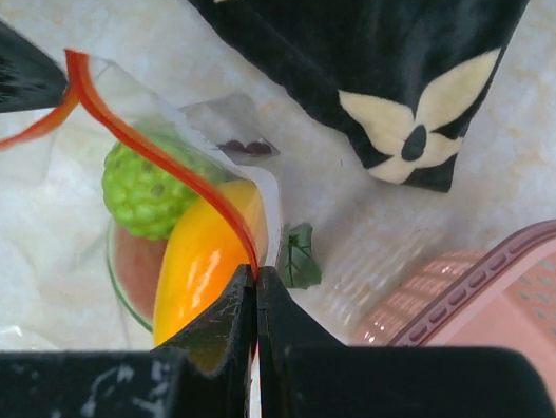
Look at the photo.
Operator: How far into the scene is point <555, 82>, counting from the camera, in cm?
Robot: That's 41.6 cm.
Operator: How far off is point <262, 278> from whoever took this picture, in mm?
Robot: Close to 118 mm.
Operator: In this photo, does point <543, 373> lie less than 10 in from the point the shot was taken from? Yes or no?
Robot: no
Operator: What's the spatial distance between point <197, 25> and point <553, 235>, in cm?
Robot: I get 35.0 cm.
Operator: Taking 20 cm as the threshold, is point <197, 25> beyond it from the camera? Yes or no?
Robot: yes
